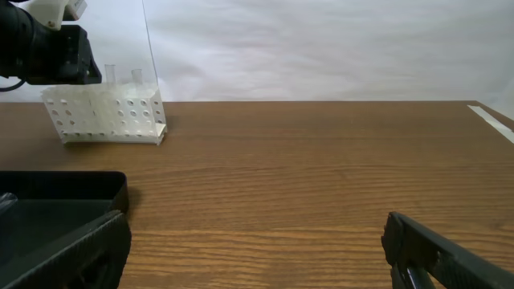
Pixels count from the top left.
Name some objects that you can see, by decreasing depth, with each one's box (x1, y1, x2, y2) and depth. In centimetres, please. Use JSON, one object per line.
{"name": "white test tube rack", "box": [42, 65, 167, 144], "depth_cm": 44.2}
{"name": "black plastic tray", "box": [0, 172, 128, 272], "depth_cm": 33.2}
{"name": "clear test tube", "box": [0, 193, 18, 214], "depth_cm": 32.5}

